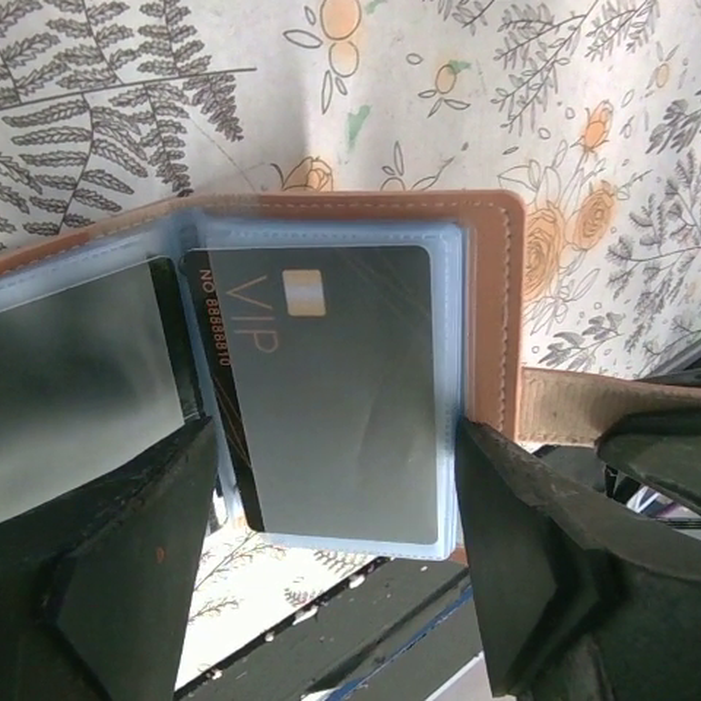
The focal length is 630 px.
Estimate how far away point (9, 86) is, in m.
0.118
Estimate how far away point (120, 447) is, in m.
0.147
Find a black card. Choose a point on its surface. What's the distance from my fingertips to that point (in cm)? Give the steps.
Where the fingertips would meet: at (338, 436), depth ≈ 14.9 cm
Black card: at (311, 313), depth ≈ 14.0 cm
Ahead = object depth − fingertip depth = 14.0 − 14.9 = -0.9 cm
Right of the fingertips ≈ -0.6 cm
Down from the fingertips ≈ -2.8 cm
Distance = √(ahead² + right² + down²) = √((-0.9)² + (-0.6)² + (-2.8)²) = 3.0 cm
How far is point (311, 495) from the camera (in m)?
0.164
